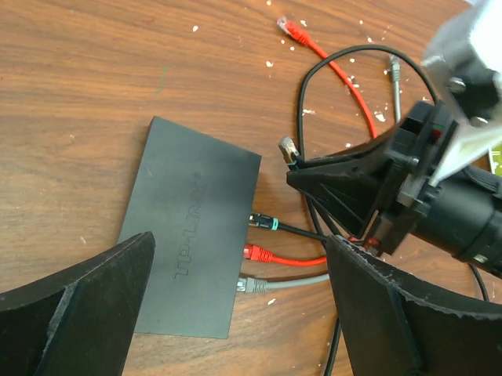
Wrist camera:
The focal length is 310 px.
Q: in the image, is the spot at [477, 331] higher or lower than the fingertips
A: Lower
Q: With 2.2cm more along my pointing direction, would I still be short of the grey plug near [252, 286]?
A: Yep
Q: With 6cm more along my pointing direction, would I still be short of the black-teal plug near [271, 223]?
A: Yep
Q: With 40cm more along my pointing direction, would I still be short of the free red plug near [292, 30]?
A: Nope
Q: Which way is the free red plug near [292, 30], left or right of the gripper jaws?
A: Right
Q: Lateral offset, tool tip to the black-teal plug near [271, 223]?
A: Right: 2.3cm
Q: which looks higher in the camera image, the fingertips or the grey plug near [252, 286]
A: The fingertips
